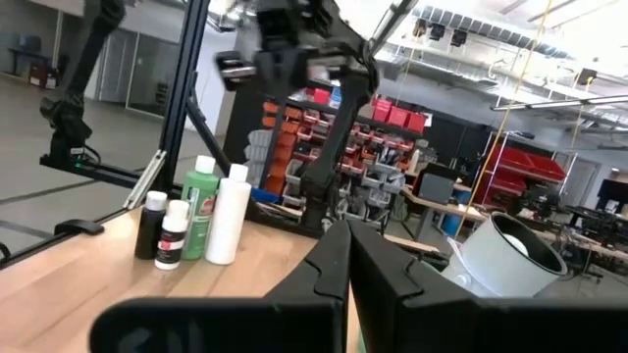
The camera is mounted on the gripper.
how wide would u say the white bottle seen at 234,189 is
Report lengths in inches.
1.9
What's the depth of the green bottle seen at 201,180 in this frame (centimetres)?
47.9
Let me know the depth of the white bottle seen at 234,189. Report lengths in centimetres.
49.3
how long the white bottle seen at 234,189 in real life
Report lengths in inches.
6.4
